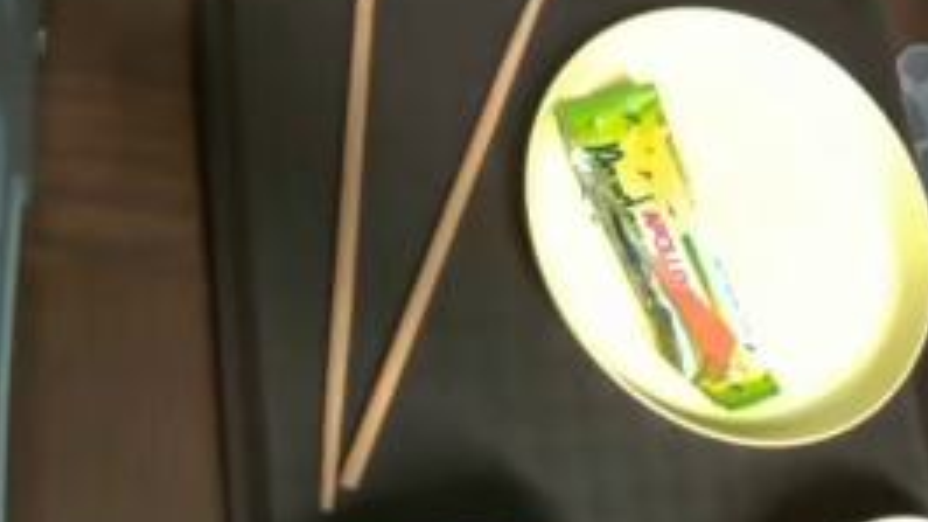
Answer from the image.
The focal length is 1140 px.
The z-distance from the camera to the black tray @ (527, 457) is 419 mm.
The estimated width of the yellow plate is 188 mm.
